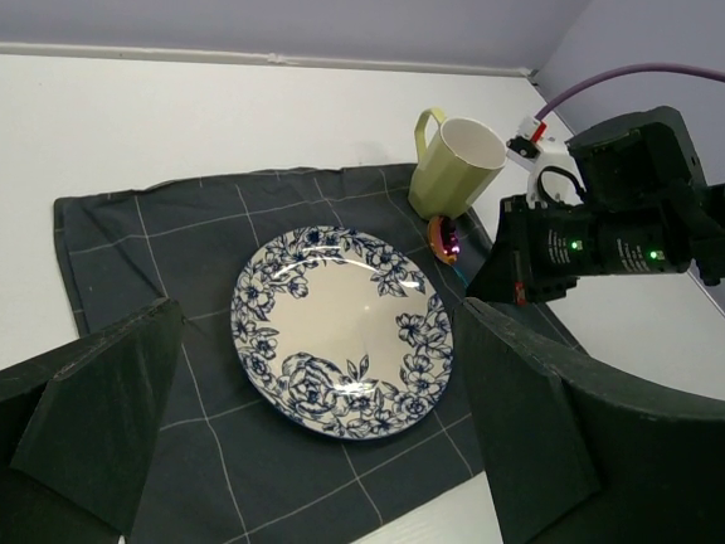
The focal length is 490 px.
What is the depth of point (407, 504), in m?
0.40
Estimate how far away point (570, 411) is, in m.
0.08
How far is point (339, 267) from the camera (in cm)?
50.3
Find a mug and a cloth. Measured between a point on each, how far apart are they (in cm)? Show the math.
Mug: pixel (457, 179), depth ~ 52.8 cm
Cloth: pixel (239, 475), depth ~ 36.5 cm
Difference in the image plane ~ 31.6 cm
Depth difference = 52.8 - 36.5 = 16.3 cm
Total distance = sqrt(difference in the image plane**2 + depth difference**2) = sqrt(31.6**2 + 16.3**2) = 35.6 cm
